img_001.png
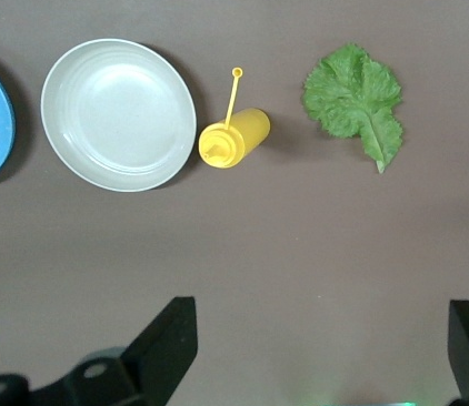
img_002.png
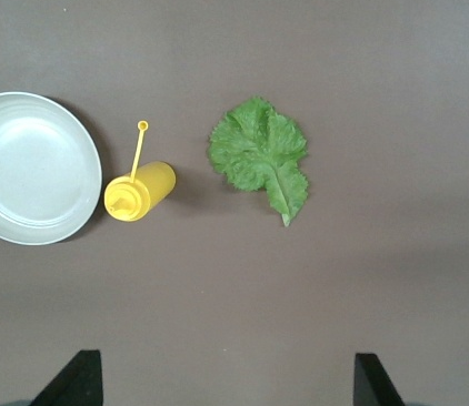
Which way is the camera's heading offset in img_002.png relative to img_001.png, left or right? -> right
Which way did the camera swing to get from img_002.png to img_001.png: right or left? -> left
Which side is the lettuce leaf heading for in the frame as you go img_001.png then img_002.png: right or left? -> left
